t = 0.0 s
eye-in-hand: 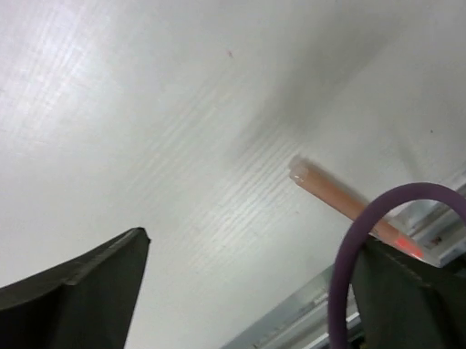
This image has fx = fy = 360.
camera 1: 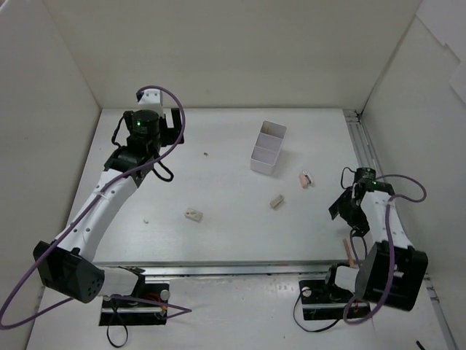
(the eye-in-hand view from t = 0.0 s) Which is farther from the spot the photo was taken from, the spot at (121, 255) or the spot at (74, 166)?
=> The spot at (74, 166)
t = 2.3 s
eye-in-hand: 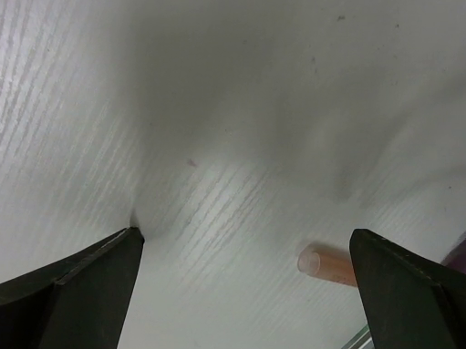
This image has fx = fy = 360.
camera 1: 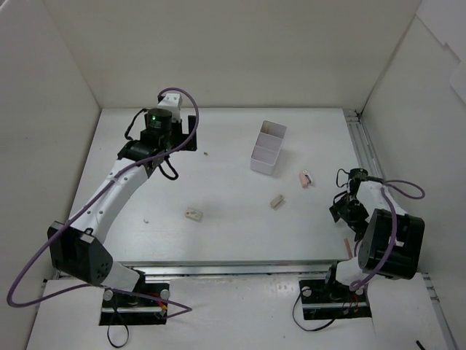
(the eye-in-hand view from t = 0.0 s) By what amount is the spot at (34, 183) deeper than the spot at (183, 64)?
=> ~4 centimeters
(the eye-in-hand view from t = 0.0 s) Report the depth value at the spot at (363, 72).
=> ~18 centimeters
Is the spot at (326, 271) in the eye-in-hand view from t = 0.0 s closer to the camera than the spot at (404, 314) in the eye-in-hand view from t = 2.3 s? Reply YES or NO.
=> NO
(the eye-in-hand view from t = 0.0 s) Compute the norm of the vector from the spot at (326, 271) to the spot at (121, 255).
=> ~17 centimeters
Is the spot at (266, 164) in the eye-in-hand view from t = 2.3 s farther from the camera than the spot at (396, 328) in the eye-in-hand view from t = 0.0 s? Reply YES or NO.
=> YES
